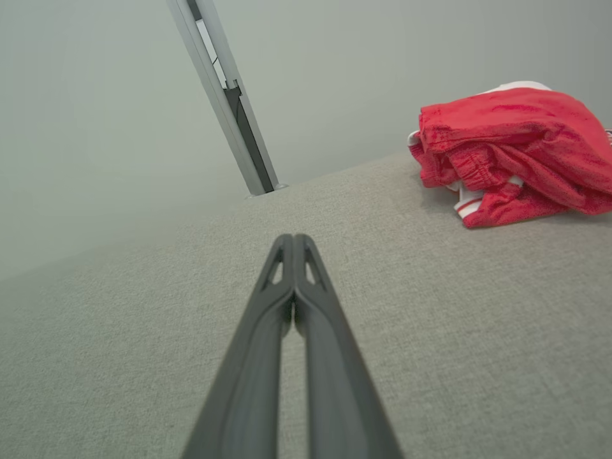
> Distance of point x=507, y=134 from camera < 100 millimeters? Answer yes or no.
No
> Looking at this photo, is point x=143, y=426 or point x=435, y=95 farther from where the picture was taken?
Point x=435, y=95
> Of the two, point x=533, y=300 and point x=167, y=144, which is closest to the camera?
Point x=533, y=300
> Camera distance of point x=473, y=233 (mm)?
255 millimeters
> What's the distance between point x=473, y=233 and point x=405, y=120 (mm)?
536 millimeters
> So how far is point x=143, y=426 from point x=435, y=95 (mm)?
762 millimeters
